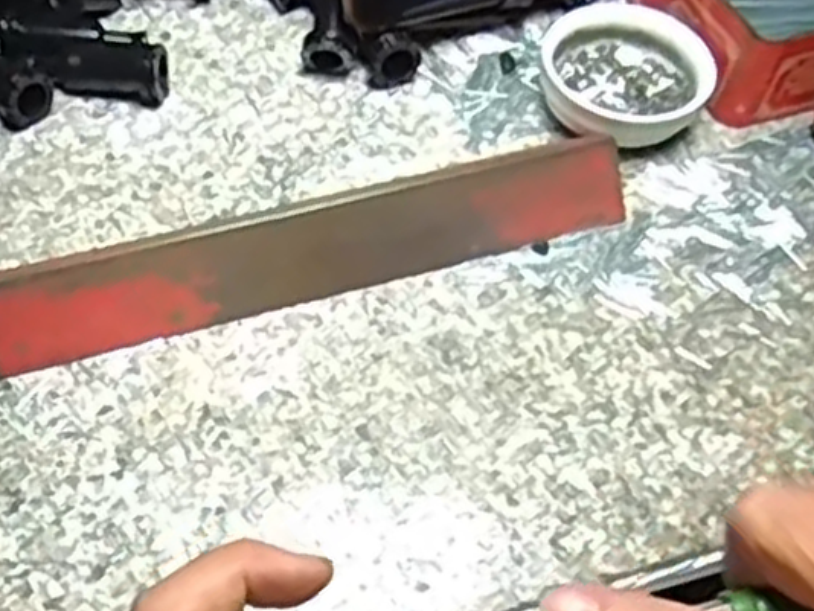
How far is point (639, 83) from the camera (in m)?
0.45
